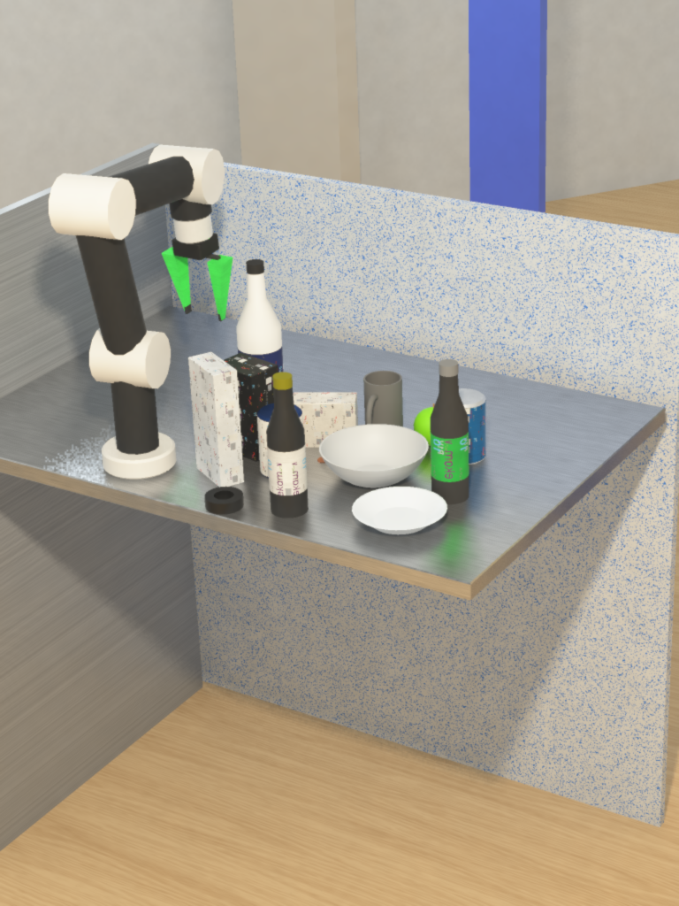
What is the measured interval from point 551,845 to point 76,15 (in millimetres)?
3585

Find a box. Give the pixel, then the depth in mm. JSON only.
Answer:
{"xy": [326, 414], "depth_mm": 3268}

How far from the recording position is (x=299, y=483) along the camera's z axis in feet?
9.998

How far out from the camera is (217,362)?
3.130 m

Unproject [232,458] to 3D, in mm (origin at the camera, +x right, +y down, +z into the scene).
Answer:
(-174, 9, 3158)

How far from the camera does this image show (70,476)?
10.606 ft

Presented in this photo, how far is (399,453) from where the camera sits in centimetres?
322.3

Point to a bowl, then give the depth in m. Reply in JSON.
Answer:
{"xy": [374, 454], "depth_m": 3.235}

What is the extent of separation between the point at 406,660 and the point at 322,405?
2.959 ft

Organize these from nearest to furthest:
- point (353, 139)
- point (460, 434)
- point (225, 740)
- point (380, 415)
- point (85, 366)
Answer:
1. point (460, 434)
2. point (380, 415)
3. point (85, 366)
4. point (225, 740)
5. point (353, 139)

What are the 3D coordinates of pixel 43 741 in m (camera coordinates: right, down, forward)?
(-0.586, 0.572, 3.858)

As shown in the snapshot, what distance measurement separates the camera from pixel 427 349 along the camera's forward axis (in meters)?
3.657

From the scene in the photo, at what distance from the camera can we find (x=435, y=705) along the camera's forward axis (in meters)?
3.996

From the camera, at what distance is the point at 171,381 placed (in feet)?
11.721

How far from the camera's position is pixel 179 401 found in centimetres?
349.2

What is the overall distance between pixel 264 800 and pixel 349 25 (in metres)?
3.160

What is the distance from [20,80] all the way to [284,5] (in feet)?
2.918

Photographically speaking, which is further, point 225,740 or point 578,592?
point 225,740

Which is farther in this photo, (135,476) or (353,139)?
(353,139)
